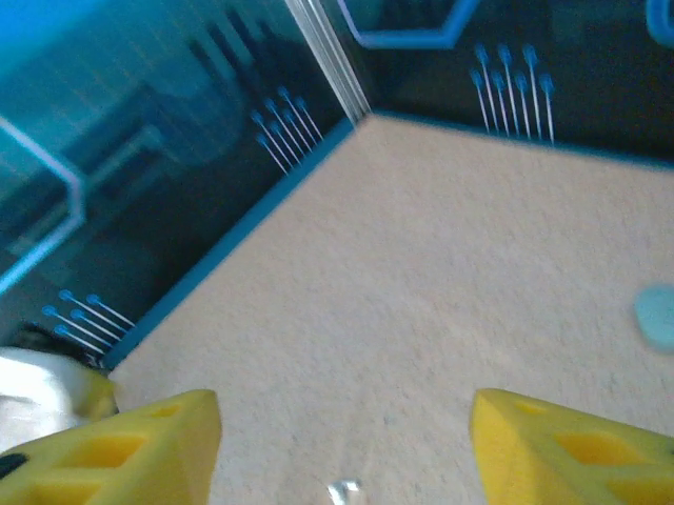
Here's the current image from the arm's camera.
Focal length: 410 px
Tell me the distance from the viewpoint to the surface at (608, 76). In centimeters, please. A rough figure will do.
Approx. 47 centimeters
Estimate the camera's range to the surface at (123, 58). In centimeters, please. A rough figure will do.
Approx. 63 centimeters
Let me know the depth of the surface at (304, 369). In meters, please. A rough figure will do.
Approx. 0.54 meters
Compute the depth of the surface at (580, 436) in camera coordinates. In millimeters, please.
Approx. 69 millimeters
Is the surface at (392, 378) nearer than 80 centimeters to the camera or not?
Yes
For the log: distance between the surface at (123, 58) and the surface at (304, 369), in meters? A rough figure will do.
Approx. 0.55 meters
